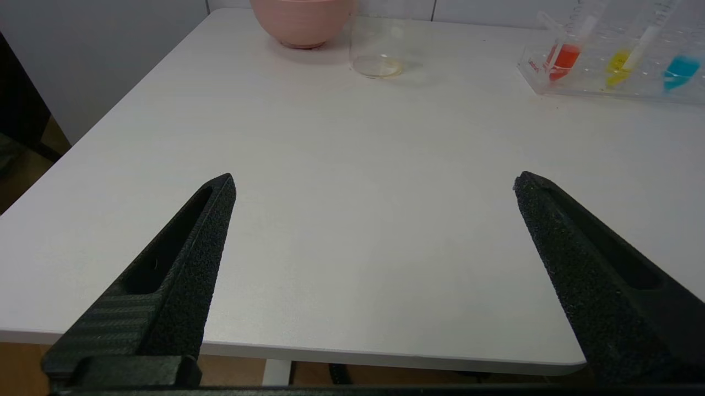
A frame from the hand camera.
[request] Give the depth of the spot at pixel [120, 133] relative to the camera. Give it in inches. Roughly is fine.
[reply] 14 inches
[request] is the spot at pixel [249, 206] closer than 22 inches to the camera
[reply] yes
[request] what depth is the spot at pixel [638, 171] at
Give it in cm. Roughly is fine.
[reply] 34 centimetres
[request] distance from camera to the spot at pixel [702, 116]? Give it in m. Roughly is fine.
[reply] 0.42 metres
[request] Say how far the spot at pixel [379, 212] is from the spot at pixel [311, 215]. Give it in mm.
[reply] 55 millimetres
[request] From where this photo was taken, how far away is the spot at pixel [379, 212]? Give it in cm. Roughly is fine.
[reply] 29 centimetres
